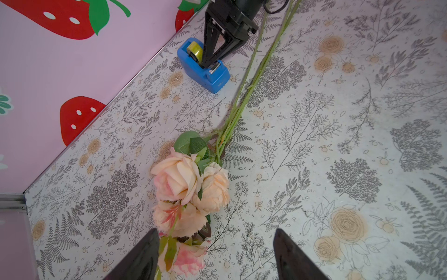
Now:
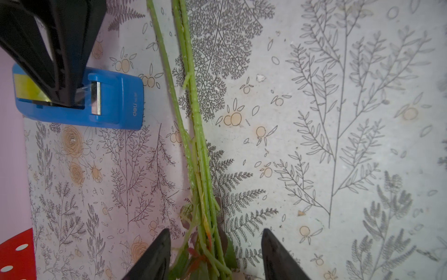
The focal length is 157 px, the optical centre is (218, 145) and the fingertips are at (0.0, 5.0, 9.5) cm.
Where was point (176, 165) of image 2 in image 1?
[219, 117]
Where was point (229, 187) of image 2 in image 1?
[237, 139]
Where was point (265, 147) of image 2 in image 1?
[264, 132]
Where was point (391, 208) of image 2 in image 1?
[300, 183]
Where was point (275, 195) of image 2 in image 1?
[255, 154]
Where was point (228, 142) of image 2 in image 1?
[249, 121]
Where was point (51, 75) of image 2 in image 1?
[210, 53]
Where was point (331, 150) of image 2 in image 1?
[290, 147]
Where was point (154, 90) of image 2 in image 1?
[232, 83]
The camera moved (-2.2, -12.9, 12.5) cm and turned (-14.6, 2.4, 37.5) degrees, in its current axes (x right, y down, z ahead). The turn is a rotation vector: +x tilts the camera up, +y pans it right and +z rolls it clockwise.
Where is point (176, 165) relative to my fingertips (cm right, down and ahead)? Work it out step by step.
Match in image 1: (219, 117)
Lens distortion: small
Without the rotation = (219, 117) rotated by (14.6, -2.4, -37.5) degrees = (181, 84)
Disparity in y = 84 - 165 = -81 px
Pixels from centre = 84 - 145 = -61 px
Depth = (focal length * move down - pixels from centre * move ahead) / disparity = (157 * (-12.9) - (-61) * 12.5) / (-81) = (-2025.3 - (-762.5)) / (-81) = -1262.8 / (-81) = 15.6 cm
Right of the camera = (x - centre x) * depth / focal length = (176 - 218) * 15.6 / 157 = -4.2 cm
Down from the camera = (y - centre y) * depth / focal length = (165 - 145) * 15.6 / 157 = 2.0 cm
From the fingertips = (right, down, depth) - fingertips = (-4.2, 2.0, 15.6) - (0.0, 5.0, 9.5) = (-4.2, -3.0, 6.1) cm
Would closing now pinch that exact spot? no
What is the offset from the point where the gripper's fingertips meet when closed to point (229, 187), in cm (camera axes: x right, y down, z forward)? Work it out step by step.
Match in image 1: (237, 139)
Lens distortion: small
Without the rotation = (237, 139) rotated by (14.6, -2.4, -37.5) degrees = (211, 92)
Disparity in y = 92 - 187 = -95 px
Pixels from centre = 92 - 145 = -53 px
Depth = (focal length * move down - pixels from centre * move ahead) / disparity = (157 * (-12.9) - (-53) * 12.5) / (-95) = (-2025.3 - (-662.5)) / (-95) = -1362.8 / (-95) = 14.3 cm
Right of the camera: about 1.0 cm
Down from the camera: about 3.6 cm
From the fingertips = (right, down, depth) - fingertips = (1.0, 3.6, 14.3) - (0.0, 5.0, 9.5) = (1.0, -1.4, 4.8) cm
Would closing now pinch that exact spot? no
